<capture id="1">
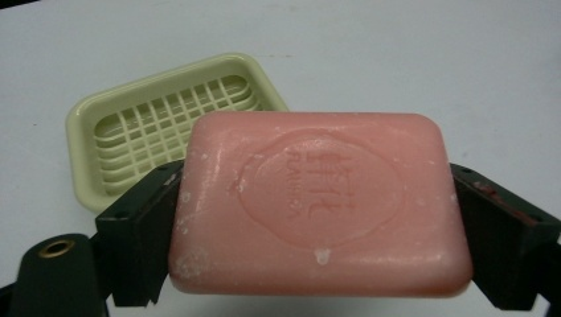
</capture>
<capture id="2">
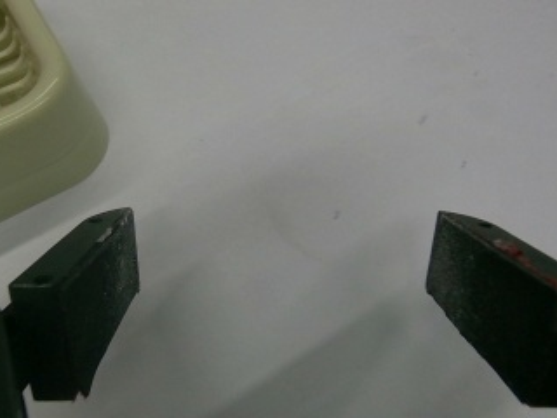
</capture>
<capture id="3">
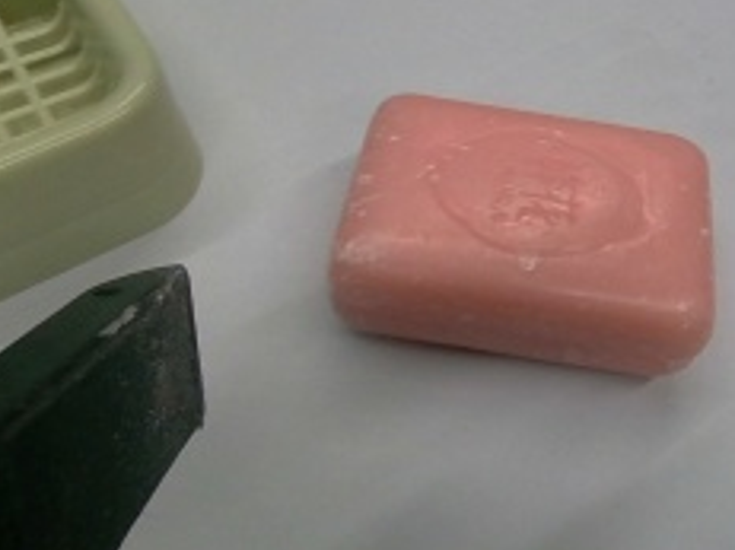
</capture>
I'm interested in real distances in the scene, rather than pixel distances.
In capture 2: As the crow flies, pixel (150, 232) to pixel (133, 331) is 3 cm.
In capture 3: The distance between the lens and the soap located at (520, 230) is 13 cm.
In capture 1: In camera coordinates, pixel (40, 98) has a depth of 21 cm.
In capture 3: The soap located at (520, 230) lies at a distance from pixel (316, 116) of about 8 cm.
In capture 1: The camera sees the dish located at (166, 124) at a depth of 19 cm.
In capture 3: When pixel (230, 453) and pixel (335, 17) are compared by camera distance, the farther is pixel (335, 17).
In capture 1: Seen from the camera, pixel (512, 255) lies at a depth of 6 cm.
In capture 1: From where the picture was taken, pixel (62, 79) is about 22 cm away.
